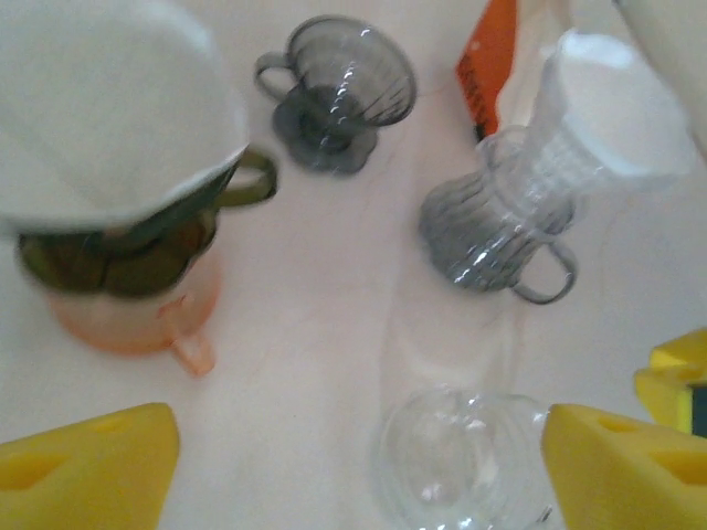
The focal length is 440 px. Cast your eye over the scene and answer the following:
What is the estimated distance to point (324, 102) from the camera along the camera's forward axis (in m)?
0.363

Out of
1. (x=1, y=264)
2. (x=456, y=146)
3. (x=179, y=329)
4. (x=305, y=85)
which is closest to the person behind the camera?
(x=179, y=329)

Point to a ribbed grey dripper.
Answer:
(328, 107)

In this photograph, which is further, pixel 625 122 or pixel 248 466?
pixel 248 466

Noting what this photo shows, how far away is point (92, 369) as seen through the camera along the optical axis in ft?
0.884

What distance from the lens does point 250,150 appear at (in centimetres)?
18.1

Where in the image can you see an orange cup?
[138, 315]

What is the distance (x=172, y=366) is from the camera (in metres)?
0.287

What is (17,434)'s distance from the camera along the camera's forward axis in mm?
245

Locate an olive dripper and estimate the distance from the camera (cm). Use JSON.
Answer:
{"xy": [133, 248], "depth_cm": 21.5}

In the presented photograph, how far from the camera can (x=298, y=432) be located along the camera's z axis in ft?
0.978

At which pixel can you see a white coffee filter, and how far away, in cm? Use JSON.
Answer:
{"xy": [111, 105], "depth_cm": 16.5}

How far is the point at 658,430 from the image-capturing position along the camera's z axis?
0.251 ft

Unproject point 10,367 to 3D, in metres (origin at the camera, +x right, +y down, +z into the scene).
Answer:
(-0.204, 0.061, 0.255)

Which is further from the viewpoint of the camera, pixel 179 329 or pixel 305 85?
pixel 305 85

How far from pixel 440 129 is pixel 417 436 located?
305 mm

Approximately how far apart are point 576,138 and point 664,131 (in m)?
0.065

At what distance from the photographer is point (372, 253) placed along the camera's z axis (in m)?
0.372

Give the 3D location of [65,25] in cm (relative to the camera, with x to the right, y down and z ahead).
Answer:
(-10.6, -8.8, 15.8)

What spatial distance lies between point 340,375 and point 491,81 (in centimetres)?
32.4

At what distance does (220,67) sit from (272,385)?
0.688 ft
